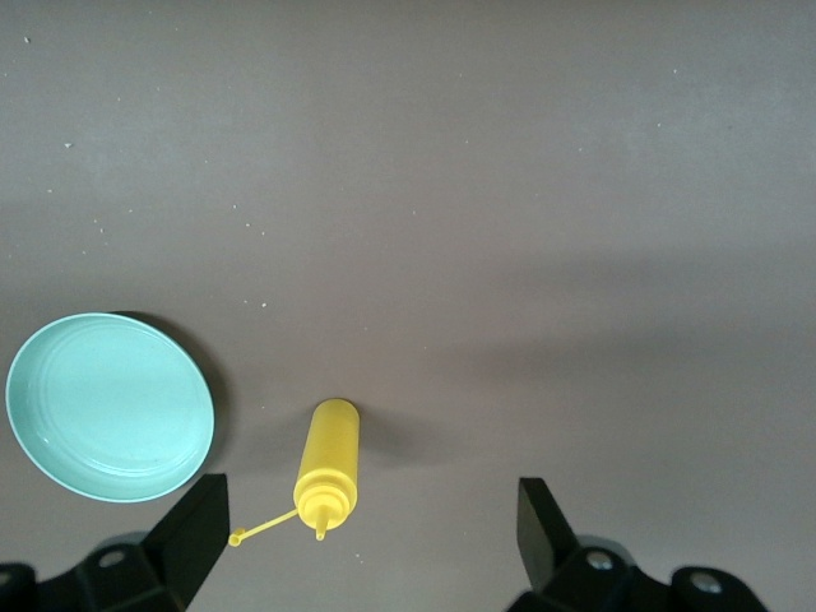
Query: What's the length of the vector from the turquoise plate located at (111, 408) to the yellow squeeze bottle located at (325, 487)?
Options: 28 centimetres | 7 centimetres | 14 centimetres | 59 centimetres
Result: 28 centimetres
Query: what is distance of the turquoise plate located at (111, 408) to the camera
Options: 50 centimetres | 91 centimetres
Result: 50 centimetres
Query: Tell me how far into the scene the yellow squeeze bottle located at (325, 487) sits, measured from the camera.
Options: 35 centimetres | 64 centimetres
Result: 35 centimetres
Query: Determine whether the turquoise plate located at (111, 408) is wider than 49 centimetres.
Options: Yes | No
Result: No
